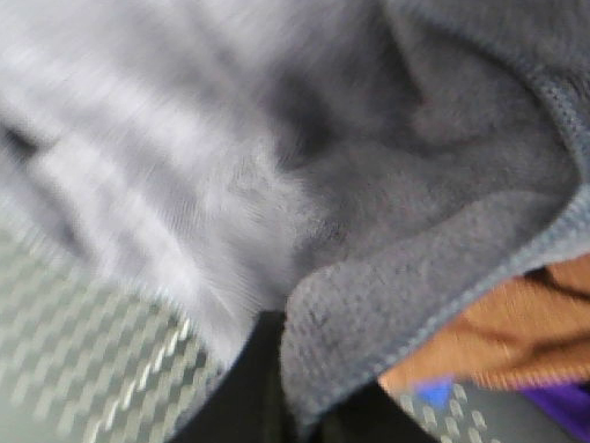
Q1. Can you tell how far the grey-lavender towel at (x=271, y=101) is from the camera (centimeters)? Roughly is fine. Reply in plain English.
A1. The range from the camera to the grey-lavender towel at (x=271, y=101) is 17 centimeters.

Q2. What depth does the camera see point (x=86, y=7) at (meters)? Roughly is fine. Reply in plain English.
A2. Point (x=86, y=7) sits 0.17 meters from the camera.

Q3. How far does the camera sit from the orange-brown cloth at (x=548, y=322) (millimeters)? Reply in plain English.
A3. Relative to the camera, the orange-brown cloth at (x=548, y=322) sits at a depth of 203 millimeters.

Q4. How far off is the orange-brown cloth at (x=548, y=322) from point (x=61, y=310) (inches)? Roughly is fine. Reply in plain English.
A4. A straight line from point (x=61, y=310) to the orange-brown cloth at (x=548, y=322) would be 7 inches long.

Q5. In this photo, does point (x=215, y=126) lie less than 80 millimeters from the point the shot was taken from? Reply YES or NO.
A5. NO

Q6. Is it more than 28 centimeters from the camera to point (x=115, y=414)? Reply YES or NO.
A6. NO

